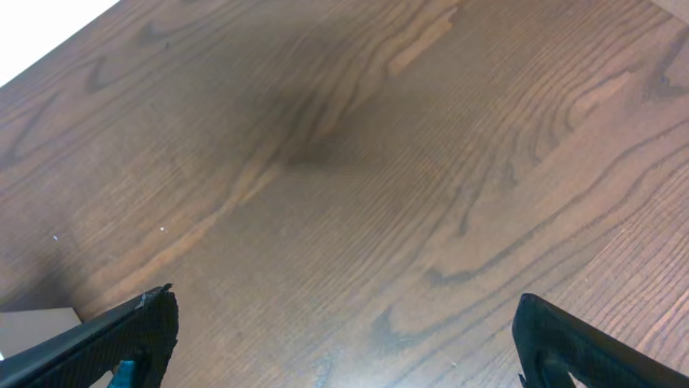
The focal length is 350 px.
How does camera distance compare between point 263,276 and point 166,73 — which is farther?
point 166,73

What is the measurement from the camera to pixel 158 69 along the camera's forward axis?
0.44m

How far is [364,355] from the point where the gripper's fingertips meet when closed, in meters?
0.26

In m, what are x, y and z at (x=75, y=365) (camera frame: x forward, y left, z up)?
(0.062, 0.047, -0.031)

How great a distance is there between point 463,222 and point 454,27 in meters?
0.24

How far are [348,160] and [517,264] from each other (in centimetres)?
19.9

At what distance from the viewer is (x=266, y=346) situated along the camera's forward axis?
0.34 meters

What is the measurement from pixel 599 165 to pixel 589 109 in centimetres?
6.4

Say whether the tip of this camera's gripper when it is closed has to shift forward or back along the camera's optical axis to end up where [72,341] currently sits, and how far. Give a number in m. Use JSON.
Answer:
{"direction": "back", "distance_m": 0.032}

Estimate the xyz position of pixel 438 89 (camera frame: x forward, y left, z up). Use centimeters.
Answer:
(39.5, -11.0, 11.6)

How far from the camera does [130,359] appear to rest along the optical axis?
82 millimetres

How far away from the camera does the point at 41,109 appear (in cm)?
43.9

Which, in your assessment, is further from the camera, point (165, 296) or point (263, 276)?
point (263, 276)

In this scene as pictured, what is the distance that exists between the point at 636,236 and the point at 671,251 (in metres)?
0.03

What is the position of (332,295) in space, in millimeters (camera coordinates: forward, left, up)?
(346, 9, -102)

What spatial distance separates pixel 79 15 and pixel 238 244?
37.9cm

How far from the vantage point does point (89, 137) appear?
0.42 metres

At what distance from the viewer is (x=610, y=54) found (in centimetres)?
38.7

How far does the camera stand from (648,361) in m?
0.06

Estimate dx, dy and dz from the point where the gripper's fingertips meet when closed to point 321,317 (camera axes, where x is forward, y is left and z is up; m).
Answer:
(0.246, 0.019, -0.087)

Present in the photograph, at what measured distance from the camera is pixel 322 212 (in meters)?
0.37

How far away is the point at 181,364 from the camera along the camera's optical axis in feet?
1.12

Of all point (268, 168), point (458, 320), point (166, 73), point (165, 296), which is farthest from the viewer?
point (166, 73)

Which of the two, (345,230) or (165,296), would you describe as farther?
(345,230)

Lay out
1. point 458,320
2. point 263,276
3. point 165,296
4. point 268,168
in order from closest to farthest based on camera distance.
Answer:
point 165,296 < point 458,320 < point 263,276 < point 268,168

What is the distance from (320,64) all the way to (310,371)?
13.18 inches

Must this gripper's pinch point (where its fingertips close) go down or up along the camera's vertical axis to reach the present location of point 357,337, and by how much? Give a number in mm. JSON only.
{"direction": "down", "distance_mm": 104}
